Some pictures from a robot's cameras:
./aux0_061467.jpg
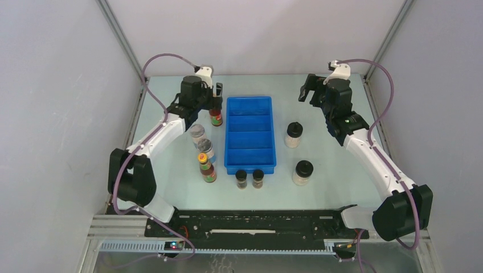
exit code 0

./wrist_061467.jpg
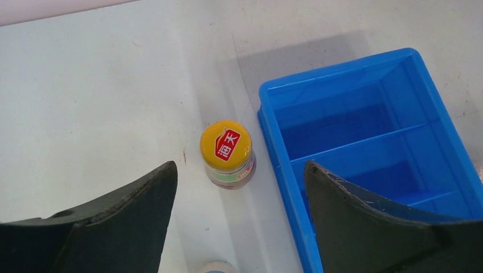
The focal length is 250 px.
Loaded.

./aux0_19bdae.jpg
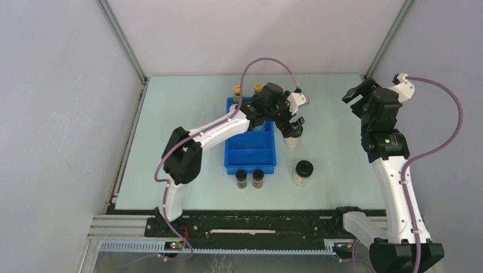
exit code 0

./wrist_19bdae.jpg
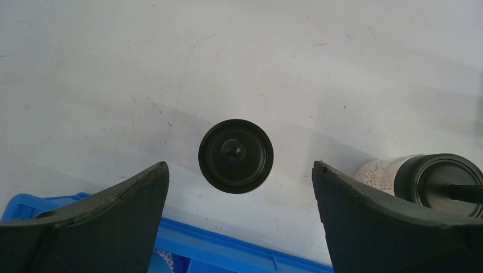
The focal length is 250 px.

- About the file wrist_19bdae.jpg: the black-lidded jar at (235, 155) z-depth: 166 mm
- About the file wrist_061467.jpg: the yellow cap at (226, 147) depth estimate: 151 mm
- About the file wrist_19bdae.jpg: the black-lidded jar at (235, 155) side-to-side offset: 3 mm left
